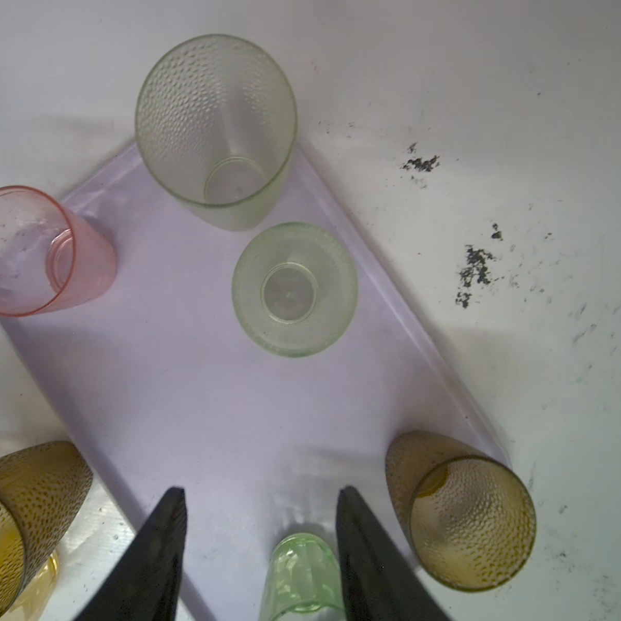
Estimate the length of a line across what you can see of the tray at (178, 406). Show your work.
True size ≈ 27.7 cm
Edges: (94, 467), (383, 269)
Size in pixels = sqrt((383 - 94)^2 + (467 - 269)^2) = 350 px
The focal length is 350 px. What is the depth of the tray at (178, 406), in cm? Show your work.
Depth = focal length * true size / size in pixels = 350 * 27.7 / 350 = 27.7 cm
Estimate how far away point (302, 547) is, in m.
0.263
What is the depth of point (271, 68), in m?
0.168
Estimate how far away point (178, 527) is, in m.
0.086
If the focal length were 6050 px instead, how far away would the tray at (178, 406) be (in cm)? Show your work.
Depth = focal length * true size / size in pixels = 6050 * 27.7 / 350 = 478.8 cm
